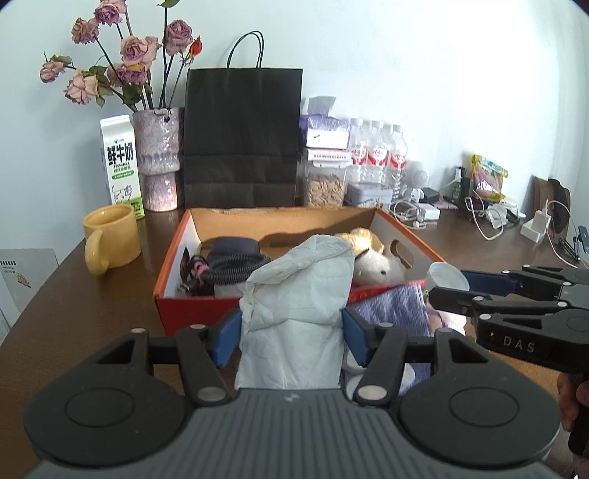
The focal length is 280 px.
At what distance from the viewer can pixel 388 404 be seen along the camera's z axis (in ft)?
0.18

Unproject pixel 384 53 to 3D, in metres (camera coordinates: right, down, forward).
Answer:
(0.253, -0.531, 0.596)

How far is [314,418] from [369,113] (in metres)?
0.77

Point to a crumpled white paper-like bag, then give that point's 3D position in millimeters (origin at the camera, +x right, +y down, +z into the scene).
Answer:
(298, 295), at (3, 27, 149)

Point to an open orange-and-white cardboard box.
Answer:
[177,251]

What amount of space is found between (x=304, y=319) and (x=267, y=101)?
0.53 meters

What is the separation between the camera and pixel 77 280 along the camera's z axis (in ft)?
1.11

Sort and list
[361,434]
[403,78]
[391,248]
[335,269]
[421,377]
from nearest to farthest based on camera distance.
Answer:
1. [361,434]
2. [335,269]
3. [421,377]
4. [391,248]
5. [403,78]

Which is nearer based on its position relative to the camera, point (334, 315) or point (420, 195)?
point (334, 315)

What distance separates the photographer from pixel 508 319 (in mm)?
118

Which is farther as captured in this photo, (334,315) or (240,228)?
(240,228)

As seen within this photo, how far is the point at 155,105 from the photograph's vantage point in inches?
21.04

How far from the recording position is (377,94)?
65.1cm

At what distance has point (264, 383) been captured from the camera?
123 mm

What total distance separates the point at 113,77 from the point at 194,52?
236 millimetres

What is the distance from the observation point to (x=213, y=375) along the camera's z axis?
0.220 ft

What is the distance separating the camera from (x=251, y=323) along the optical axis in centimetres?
14.0

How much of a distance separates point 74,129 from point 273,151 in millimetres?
597

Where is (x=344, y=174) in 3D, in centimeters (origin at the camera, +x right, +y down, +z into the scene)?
(12.1, -16.7, 62.5)

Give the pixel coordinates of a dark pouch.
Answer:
(232, 247)
